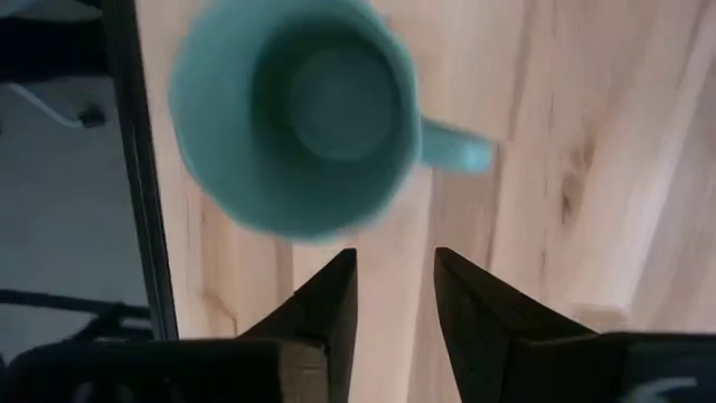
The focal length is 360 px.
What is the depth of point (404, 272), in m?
0.241
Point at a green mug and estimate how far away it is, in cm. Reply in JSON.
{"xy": [304, 133], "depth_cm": 21.7}
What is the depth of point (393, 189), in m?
0.124
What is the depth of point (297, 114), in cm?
21.3
